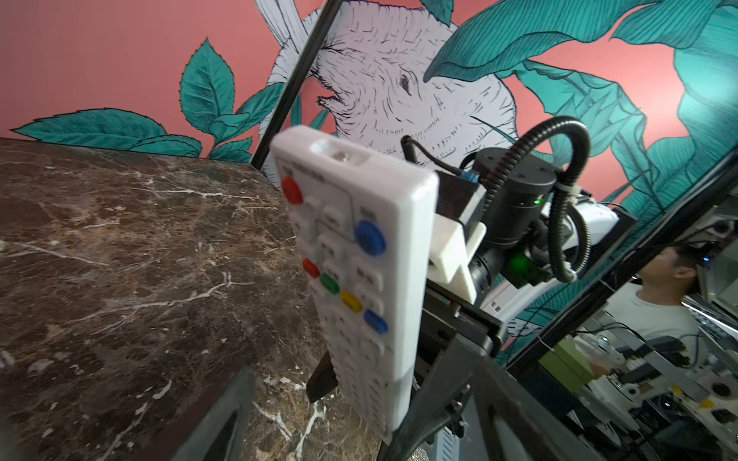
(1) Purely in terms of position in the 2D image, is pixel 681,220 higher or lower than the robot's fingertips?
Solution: higher
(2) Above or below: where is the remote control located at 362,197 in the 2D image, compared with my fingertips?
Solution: above
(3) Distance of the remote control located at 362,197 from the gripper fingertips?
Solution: 7 cm
